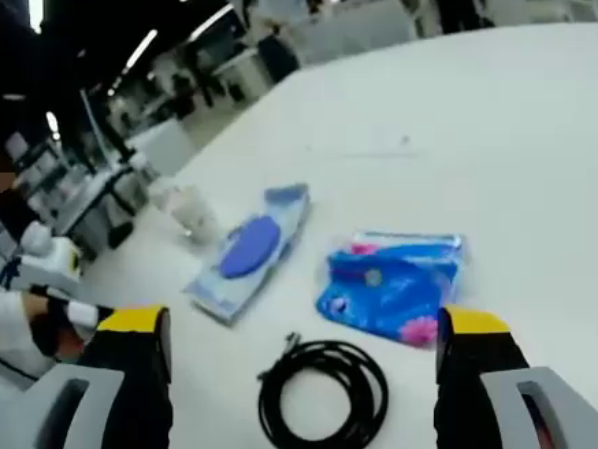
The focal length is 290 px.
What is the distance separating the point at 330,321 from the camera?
273 mm

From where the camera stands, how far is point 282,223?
0.40 m

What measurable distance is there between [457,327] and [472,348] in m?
0.01

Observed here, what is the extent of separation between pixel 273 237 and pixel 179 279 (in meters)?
0.18

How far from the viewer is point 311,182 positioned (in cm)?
45.9

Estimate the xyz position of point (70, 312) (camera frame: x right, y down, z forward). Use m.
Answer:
(-0.240, 0.106, 0.228)

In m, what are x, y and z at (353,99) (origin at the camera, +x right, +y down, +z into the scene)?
(0.129, -0.288, 0.620)

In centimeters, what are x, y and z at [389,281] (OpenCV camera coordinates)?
(8.2, 5.4, 25.4)

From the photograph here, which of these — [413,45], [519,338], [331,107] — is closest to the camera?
[519,338]

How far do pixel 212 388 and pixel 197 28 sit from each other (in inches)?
198.87

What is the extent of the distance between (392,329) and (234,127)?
2.773 feet

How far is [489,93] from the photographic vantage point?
38.3cm

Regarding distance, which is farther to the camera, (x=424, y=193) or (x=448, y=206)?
(x=424, y=193)

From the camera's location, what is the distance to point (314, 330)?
0.898 feet

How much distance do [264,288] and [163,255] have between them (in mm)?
286

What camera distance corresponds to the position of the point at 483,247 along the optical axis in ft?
0.78

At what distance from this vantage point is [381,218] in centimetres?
33.4

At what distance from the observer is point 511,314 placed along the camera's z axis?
183 millimetres

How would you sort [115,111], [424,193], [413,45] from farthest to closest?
[115,111] > [413,45] > [424,193]

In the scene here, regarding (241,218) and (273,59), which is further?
(273,59)

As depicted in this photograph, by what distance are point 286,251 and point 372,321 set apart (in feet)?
0.52

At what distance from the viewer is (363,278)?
0.905ft

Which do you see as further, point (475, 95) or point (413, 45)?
point (413, 45)
